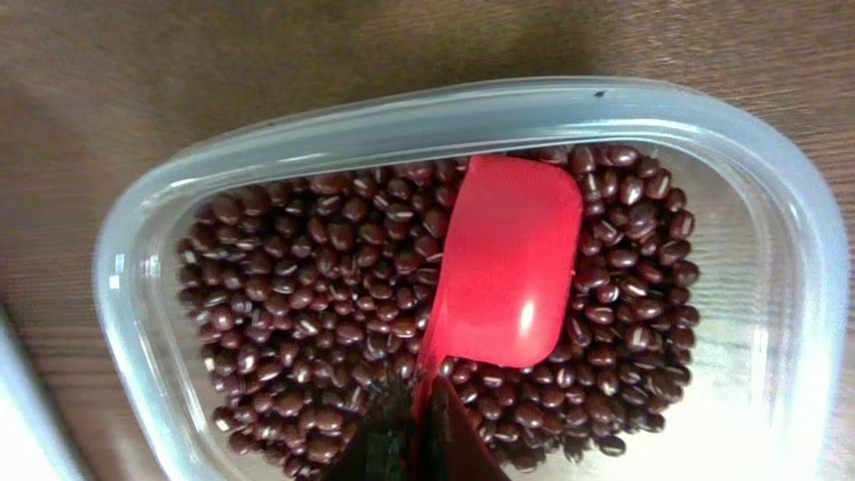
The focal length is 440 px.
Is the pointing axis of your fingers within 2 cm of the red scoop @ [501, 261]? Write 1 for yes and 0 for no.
0
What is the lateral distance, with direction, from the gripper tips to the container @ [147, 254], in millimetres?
67 mm to the left
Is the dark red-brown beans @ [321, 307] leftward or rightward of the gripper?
left
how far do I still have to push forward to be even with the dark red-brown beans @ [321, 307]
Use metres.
0.031 m
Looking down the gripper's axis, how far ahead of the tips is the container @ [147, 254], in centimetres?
2.1 cm
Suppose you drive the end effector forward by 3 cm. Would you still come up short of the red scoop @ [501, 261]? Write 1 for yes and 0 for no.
0
